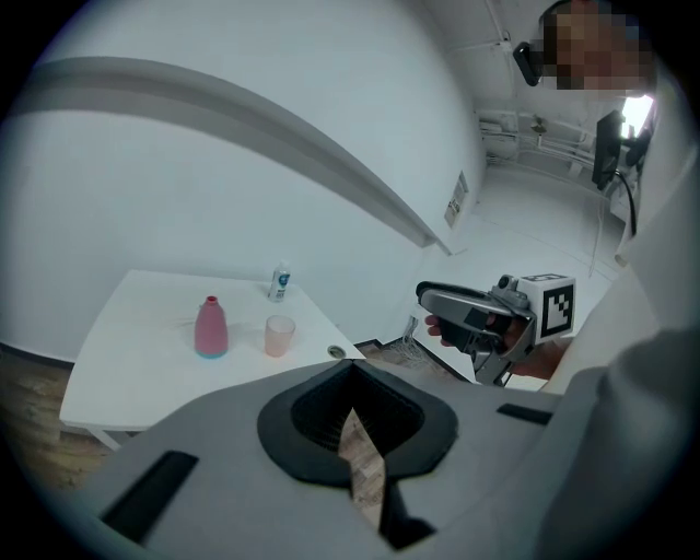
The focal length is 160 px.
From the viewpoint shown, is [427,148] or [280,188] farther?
[427,148]

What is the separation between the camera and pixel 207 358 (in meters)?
0.307

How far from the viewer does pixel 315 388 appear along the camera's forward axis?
7.4 cm

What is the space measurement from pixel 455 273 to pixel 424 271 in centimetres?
60.1

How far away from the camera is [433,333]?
0.238 metres

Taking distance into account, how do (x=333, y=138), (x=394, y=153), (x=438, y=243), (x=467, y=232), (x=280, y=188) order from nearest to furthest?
(x=333, y=138) < (x=280, y=188) < (x=394, y=153) < (x=438, y=243) < (x=467, y=232)

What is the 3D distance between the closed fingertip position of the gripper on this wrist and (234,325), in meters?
0.518

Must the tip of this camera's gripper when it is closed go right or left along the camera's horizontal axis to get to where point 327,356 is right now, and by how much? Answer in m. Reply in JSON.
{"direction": "left", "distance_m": 0.087}

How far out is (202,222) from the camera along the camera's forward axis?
1.738 feet

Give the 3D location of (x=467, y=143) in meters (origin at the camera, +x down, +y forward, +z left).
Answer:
(-1.441, 1.215, -1.219)

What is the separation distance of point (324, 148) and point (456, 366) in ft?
9.340

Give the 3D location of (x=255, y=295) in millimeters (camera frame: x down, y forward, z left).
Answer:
(66, 652, 415)

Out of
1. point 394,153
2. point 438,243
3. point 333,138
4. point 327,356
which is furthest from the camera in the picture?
point 438,243

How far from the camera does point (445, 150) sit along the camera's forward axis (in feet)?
3.437

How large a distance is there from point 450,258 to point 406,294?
906 mm

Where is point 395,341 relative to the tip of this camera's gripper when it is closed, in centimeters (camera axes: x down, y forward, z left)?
(85.0, 219.0, -63.7)

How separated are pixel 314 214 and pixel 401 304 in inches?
60.37

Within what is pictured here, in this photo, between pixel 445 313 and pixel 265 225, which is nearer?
pixel 445 313

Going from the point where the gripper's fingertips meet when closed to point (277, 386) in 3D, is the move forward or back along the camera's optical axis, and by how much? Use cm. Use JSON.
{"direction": "back", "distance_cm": 4.1}

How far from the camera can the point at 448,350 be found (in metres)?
2.108

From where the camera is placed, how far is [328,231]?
3.115 feet

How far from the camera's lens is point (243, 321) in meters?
0.488

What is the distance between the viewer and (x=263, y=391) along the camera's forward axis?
0.063 m

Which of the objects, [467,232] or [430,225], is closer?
[430,225]

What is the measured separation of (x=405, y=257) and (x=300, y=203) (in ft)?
3.882

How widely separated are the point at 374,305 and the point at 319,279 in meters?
0.774

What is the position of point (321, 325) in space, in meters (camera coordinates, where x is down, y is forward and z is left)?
(0.187, 0.667, 0.127)
